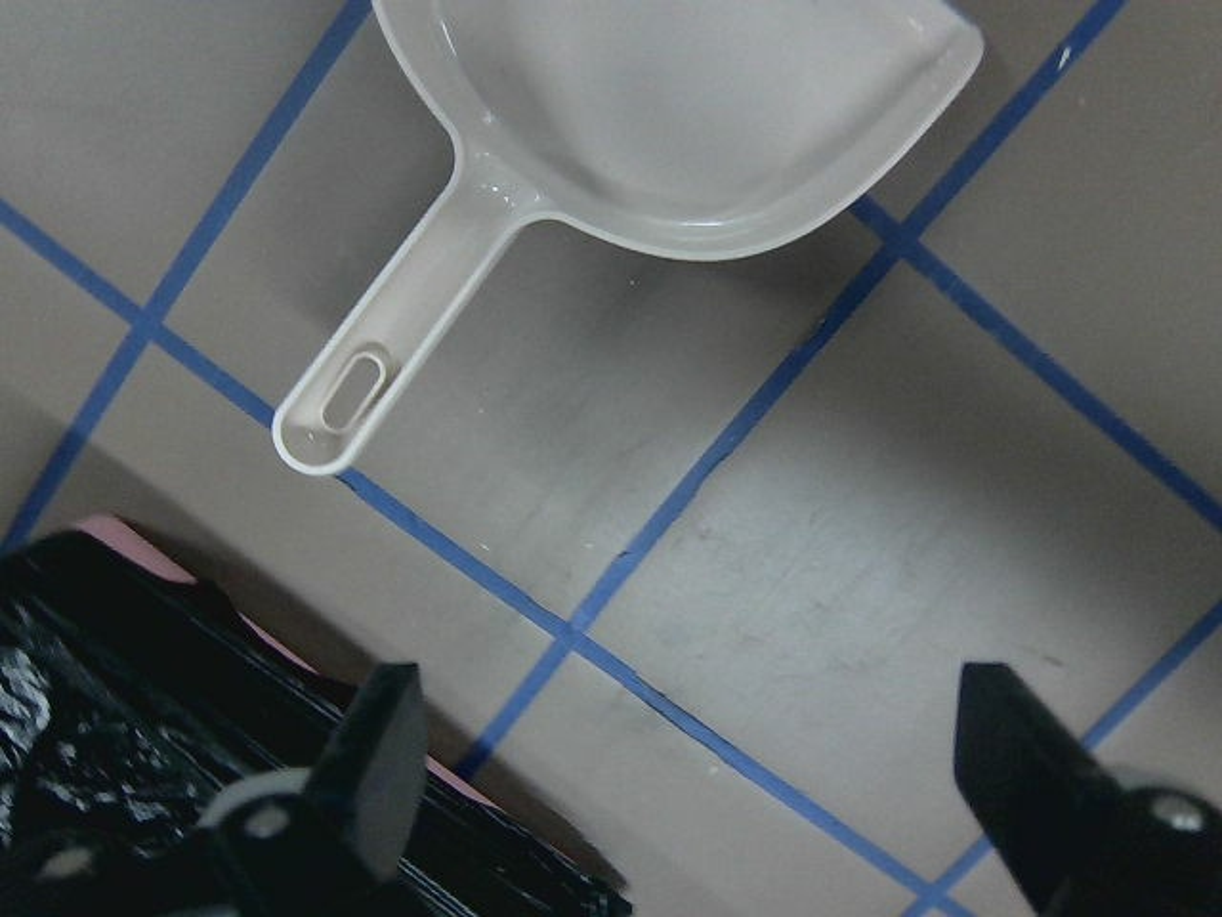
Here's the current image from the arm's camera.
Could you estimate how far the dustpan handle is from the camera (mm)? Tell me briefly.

About 319 mm from the camera.

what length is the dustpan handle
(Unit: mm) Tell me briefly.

I make the dustpan handle about 129 mm.

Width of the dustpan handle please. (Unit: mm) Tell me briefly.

It measures about 30 mm.

